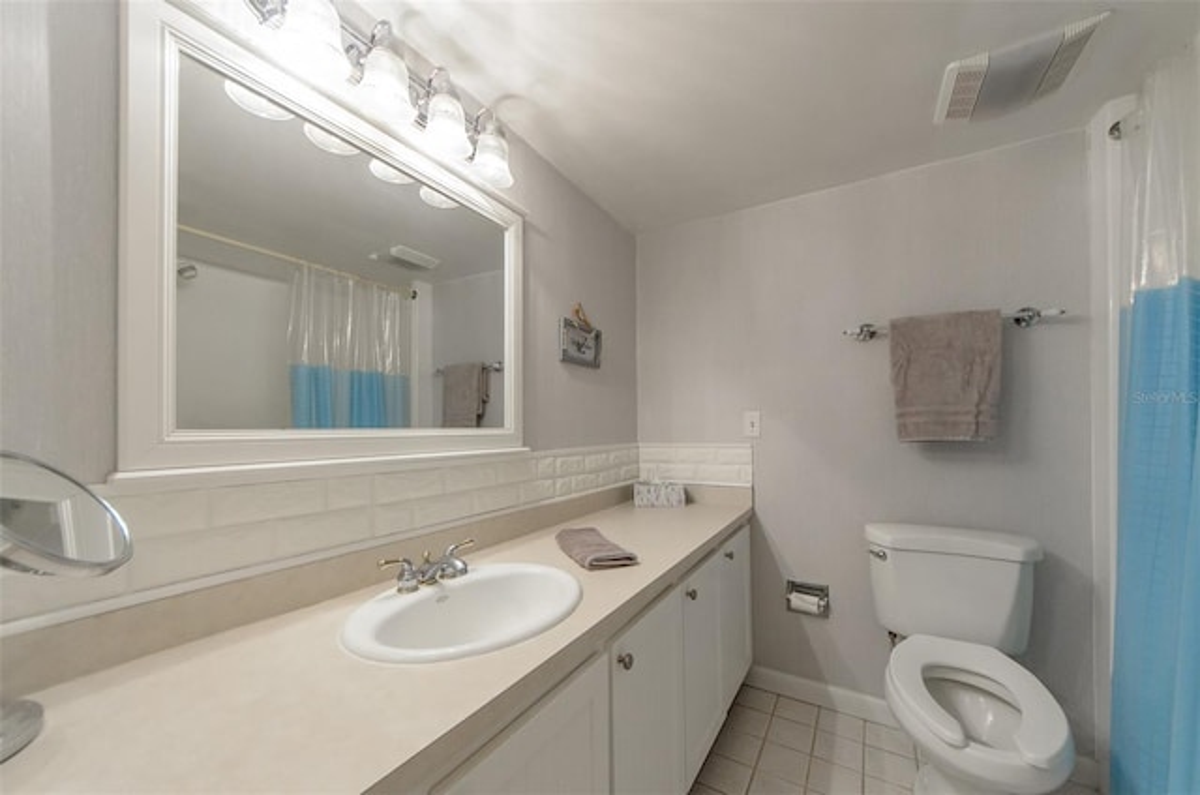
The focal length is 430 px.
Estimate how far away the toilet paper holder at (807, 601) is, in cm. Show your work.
Edges: (785, 598), (829, 598)
Actual size ≈ 18.1 cm
Apparent size = 829 - 785 = 44 px
Distance from the camera = focal length * actual size / apparent size = 430 * 18.1 / 44 = 176.9 cm
